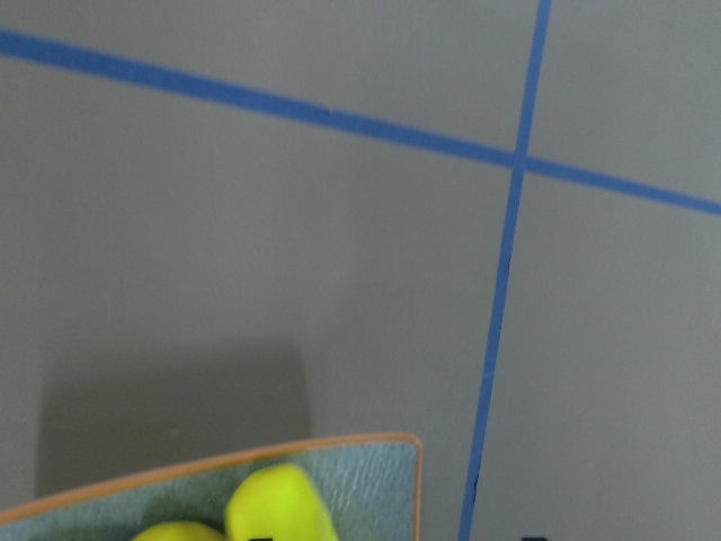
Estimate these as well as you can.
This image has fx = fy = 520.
Query: Which is the more distant of point (417, 334) and point (245, 153)?
Result: Point (417, 334).
Query: which one is more distant point (232, 68) or point (81, 513)
Result: Point (232, 68).
Query: I'd like the distance from the camera to point (379, 28).
Result: 27.9 centimeters.
Query: What is the true 3D distance from point (81, 513) to point (417, 334)?
Result: 19.4 centimeters.
Query: what is distance of point (138, 87) to the camera
Result: 23.2 centimeters.
Query: What is the distance between the camera and point (189, 383)?
Result: 26.1 centimeters.
